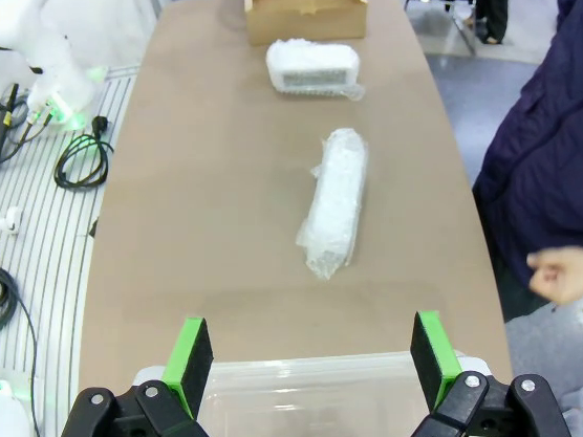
Tell me which of the spot at (85,345) and the spot at (379,110) is more distant from the lens. Answer in JSON. Answer: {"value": "spot at (379,110)"}
Does the spot at (300,287) or the spot at (346,3) sit farther from the camera? Answer in JSON. Answer: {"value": "spot at (346,3)"}
Depth of the spot at (390,350) from the viewer in cm? Answer in JSON. Answer: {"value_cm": 45.7}
